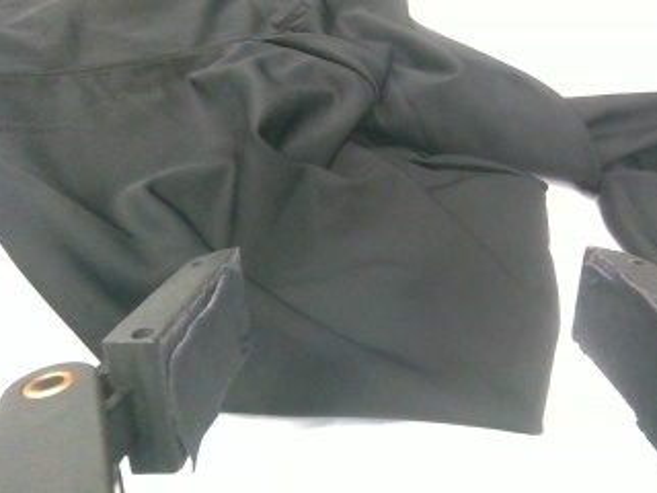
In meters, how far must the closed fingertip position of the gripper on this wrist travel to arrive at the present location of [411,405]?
0.062

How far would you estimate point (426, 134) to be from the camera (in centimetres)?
22.9

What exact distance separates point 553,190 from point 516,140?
0.105 feet

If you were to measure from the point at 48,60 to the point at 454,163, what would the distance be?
218 millimetres

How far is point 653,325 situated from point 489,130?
0.176 meters

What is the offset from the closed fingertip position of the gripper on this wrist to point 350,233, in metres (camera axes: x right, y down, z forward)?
(-0.010, -0.013, 0.078)

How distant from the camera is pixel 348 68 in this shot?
0.254 m

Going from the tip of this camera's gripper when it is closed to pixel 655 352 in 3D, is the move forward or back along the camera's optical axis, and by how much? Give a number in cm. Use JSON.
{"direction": "back", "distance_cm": 4.2}

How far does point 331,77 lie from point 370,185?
8.0 centimetres

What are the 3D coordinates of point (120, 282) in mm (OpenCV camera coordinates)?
(-77, 13, 172)

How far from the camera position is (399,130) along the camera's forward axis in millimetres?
233

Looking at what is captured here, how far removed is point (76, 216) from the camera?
0.188 metres

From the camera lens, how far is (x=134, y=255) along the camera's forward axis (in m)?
0.179

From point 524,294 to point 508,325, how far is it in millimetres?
17

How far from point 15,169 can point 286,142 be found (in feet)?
0.379

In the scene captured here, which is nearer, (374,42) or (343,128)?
(343,128)

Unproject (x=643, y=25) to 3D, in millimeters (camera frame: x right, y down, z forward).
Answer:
(265, -186, 350)

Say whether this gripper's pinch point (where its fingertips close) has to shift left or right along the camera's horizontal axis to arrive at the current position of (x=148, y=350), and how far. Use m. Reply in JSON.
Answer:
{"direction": "left", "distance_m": 0.045}

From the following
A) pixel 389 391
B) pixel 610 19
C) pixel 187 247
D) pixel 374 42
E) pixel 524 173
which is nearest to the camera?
pixel 389 391

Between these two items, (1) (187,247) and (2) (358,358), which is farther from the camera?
(1) (187,247)

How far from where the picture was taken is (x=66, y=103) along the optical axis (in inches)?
8.93

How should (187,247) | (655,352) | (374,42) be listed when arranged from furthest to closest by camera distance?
1. (374,42)
2. (187,247)
3. (655,352)

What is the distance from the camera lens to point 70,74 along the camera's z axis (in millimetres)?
240

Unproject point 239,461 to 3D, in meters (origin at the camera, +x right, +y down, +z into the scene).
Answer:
(-0.027, 0.066, 0.139)

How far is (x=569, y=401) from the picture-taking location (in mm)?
156

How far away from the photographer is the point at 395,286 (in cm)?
17.4

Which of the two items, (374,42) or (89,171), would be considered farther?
(374,42)
